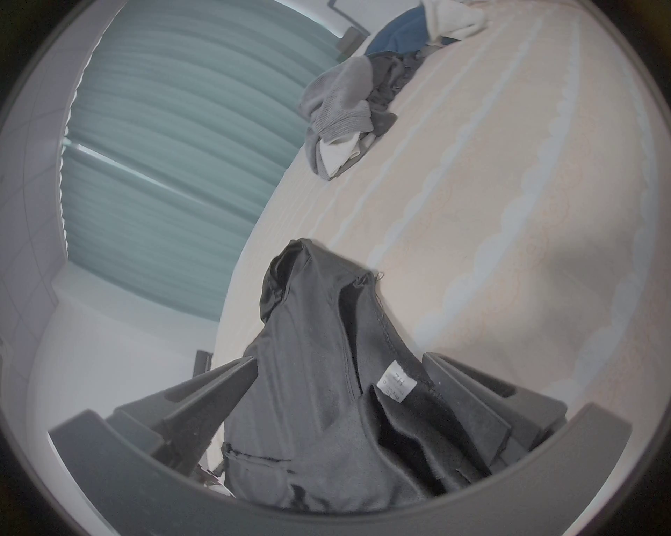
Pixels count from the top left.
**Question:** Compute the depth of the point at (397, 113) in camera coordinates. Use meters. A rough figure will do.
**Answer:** Depth: 0.22 meters.

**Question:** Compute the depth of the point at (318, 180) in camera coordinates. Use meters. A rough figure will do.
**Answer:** Depth: 0.39 meters.

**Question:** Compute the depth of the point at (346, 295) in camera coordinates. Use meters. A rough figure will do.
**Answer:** Depth: 0.15 meters.

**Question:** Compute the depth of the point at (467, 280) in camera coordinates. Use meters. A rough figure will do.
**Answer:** Depth: 0.09 meters.

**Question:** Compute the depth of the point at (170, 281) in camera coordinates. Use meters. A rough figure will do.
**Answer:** Depth: 1.56 meters.

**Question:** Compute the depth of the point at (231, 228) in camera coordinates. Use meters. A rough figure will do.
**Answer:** Depth: 1.47 meters.

